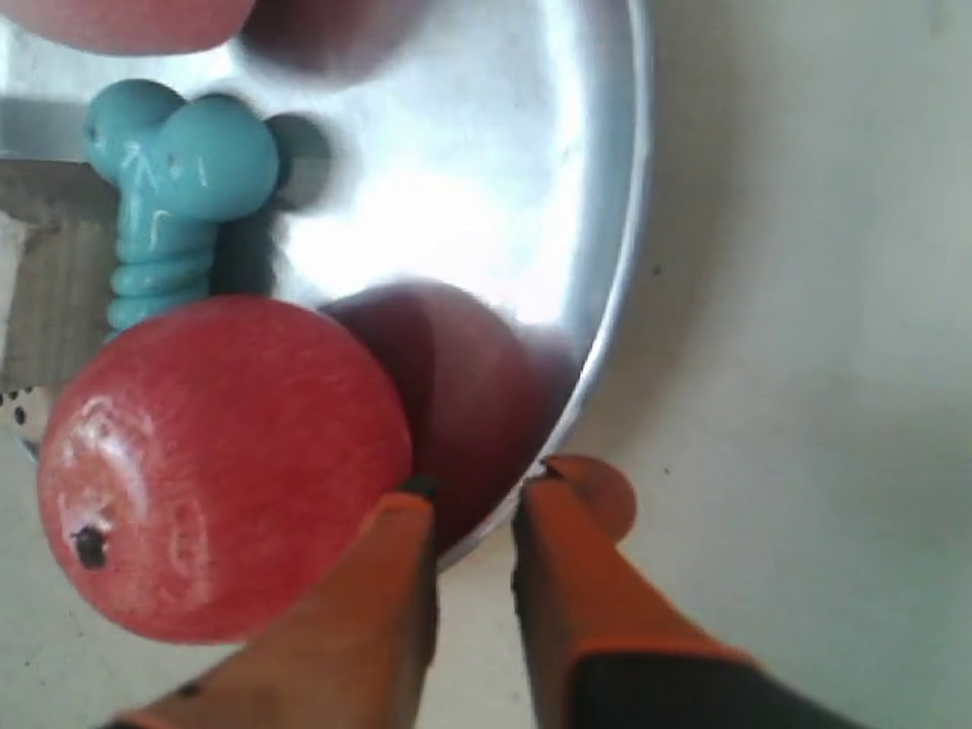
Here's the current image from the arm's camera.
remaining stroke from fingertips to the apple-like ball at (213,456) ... 3 centimetres
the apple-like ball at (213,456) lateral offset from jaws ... Left: 5 centimetres
